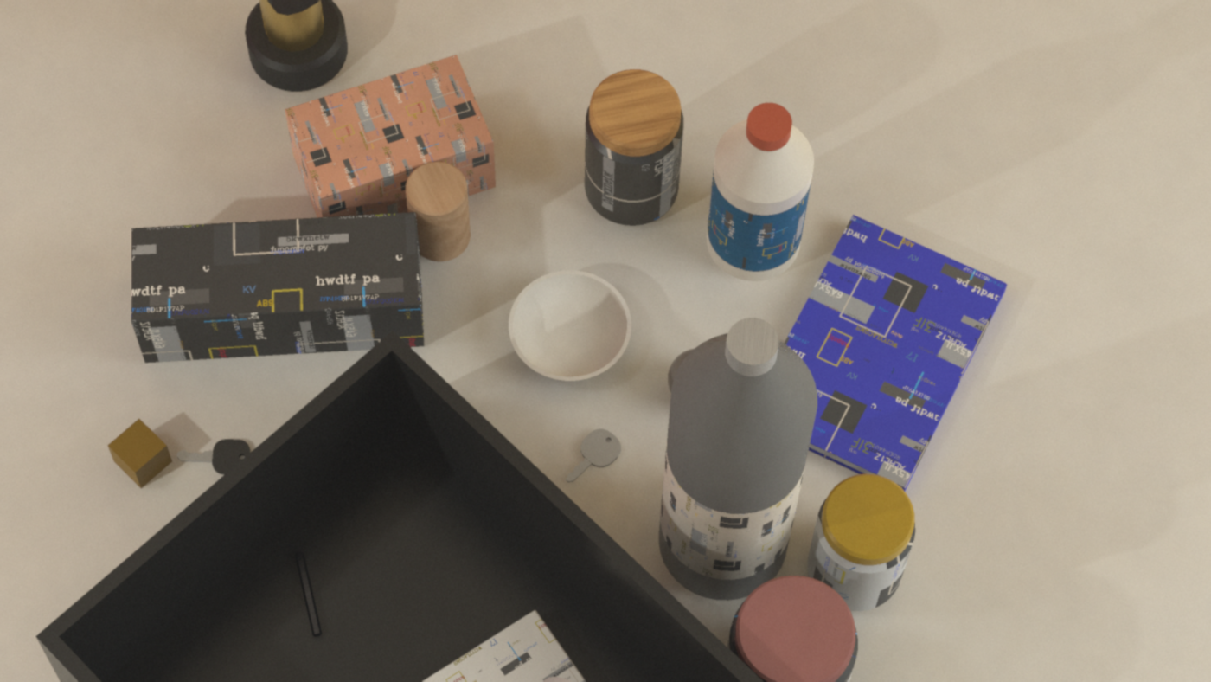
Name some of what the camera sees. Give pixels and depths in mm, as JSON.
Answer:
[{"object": "book", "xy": [888, 347], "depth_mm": 1836}, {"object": "block", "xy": [140, 453], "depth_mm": 1777}]

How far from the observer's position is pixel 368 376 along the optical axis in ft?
5.62

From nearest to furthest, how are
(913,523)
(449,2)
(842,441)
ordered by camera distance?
(913,523) < (842,441) < (449,2)

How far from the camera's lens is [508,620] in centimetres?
175.6

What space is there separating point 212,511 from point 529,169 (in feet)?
1.27

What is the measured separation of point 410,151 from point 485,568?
0.30 meters

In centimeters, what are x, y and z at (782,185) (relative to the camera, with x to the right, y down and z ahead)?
(11.9, -10.4, 176.3)

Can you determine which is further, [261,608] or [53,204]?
[53,204]

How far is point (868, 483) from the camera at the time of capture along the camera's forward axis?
66.91 inches

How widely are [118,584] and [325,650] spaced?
0.17 meters

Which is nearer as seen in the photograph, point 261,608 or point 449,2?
point 261,608

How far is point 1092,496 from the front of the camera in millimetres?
1804

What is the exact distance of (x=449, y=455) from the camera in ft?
5.84

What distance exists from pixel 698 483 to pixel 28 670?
477 mm

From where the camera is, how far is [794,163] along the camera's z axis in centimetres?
176.1

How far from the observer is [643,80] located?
1809mm

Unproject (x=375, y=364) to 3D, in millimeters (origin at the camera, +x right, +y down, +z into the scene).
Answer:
(-149, 15, 1708)

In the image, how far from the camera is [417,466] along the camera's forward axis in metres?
1.80
